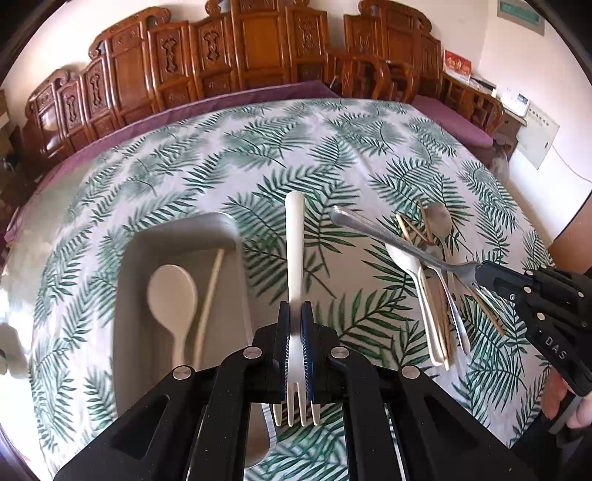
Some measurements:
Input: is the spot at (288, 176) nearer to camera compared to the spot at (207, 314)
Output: no
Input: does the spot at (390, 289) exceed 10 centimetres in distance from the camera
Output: yes
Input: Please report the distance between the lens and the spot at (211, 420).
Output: Its depth is about 4.7 centimetres.
